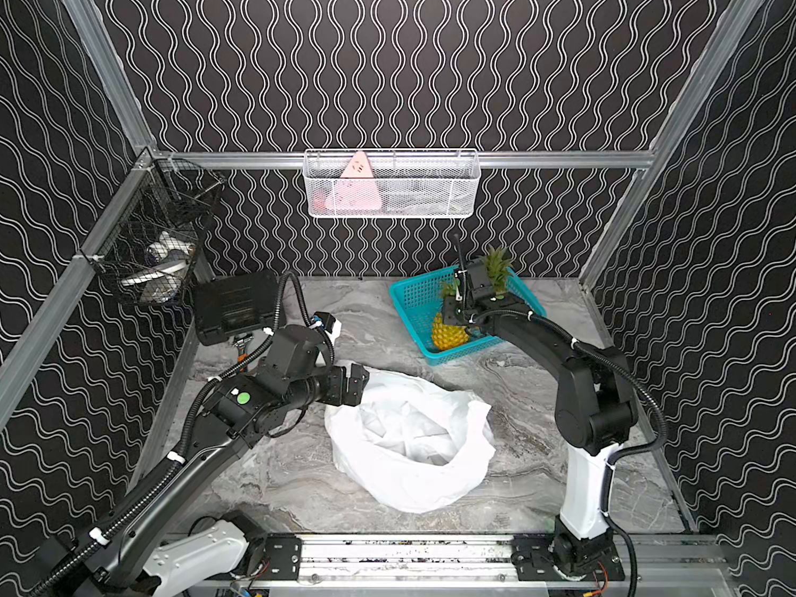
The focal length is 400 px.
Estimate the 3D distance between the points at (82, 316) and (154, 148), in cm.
44.1
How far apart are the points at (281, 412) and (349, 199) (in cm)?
55.9
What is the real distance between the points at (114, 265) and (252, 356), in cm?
50.9
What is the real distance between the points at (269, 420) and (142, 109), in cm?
80.0
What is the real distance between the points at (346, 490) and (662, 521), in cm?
64.7
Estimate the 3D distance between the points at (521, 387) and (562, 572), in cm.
39.9
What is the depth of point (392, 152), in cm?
95.2
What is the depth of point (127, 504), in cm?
41.8
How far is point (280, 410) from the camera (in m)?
0.516
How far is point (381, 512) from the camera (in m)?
0.817
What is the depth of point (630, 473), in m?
0.865
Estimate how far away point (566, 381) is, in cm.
54.0
